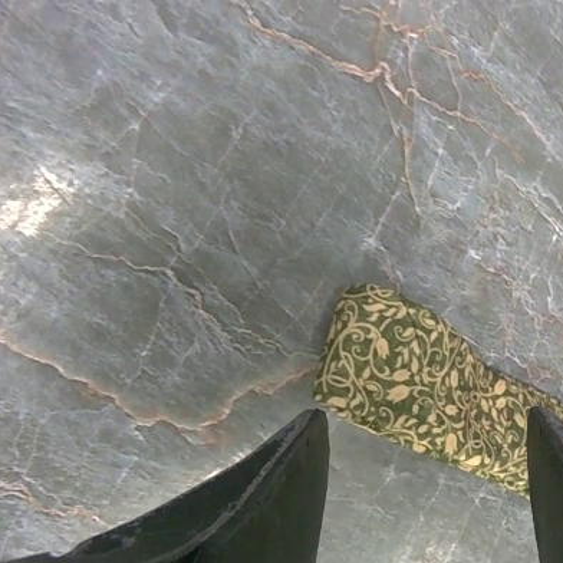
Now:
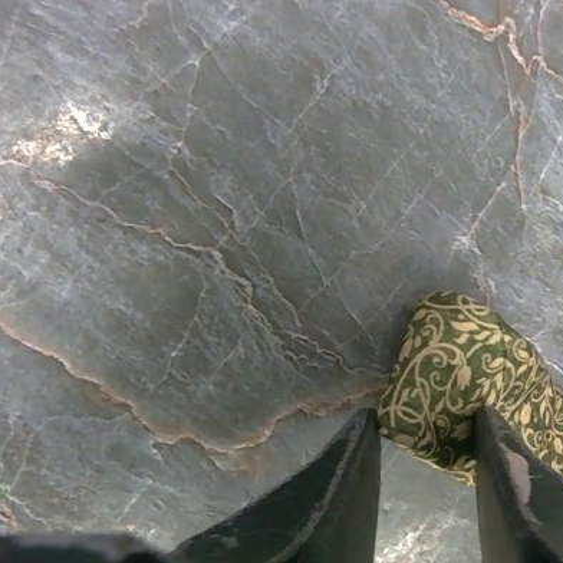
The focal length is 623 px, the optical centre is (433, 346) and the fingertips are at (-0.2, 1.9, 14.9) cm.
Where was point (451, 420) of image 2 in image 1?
[383, 385]
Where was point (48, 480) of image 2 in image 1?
[54, 462]
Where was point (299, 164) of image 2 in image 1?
[226, 195]
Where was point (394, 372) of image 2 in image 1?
[324, 352]
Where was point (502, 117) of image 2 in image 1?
[388, 140]
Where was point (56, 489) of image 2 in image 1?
[61, 469]
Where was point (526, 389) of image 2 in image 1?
[447, 356]
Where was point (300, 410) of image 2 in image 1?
[252, 390]
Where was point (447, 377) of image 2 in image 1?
[366, 348]
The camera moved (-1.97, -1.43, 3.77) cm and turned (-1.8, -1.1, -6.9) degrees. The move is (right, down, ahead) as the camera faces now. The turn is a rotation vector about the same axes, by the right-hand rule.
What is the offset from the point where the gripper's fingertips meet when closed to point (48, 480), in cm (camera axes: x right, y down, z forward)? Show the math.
In image 1: (54, 462)
Lens distortion: small
With the camera's turn undone = (54, 462) rotated by (1.8, 1.1, 6.9) degrees = (62, 396)
Shift in y = 396 − 480 = -84 px
Pixels from centre = 396 − 346 = 50 px
Depth = (focal length × move down − pixels from centre × move ahead) / shift = (623 × (-1.43) − 50 × 3.77) / (-84) = (-890.89 − 188.5) / (-84) = -1079.39 / (-84) = 12.8 cm
Right of the camera = (x − centre x) × depth / focal length = (48 − 433) × 12.8 / 623 = -7.9 cm
Down from the camera = (y − centre y) × depth / focal length = (480 − 346) × 12.8 / 623 = 2.8 cm
Offset = (right, down, depth) − fingertips = (-7.9, 2.8, 12.8) − (-0.2, 1.9, 14.9) = (-7.7, 0.9, -2.1) cm
Is that point where the fingertips would close? no
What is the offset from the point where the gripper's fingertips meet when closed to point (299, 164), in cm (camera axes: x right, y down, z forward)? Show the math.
In image 1: (226, 195)
Lens distortion: small
With the camera's turn undone = (226, 195) rotated by (1.8, 1.1, 6.9) degrees = (258, 152)
Shift in x = 258 − 299 = -41 px
Pixels from centre = 258 − 433 = -175 px
Depth = (focal length × move right − pixels from centre × move ahead) / shift = (623 × (-1.97) − (-175) × 3.77) / (-41) = (-1227.31 − (-659.75)) / (-41) = -567.56 / (-41) = 13.8 cm
Right of the camera = (x − centre x) × depth / focal length = (299 − 433) × 13.8 / 623 = -3.0 cm
Down from the camera = (y − centre y) × depth / focal length = (164 − 346) × 13.8 / 623 = -4.0 cm
Offset = (right, down, depth) − fingertips = (-3.0, -4.0, 13.8) − (-0.2, 1.9, 14.9) = (-2.8, -5.9, -1.1) cm
Is that point where the fingertips would close? no
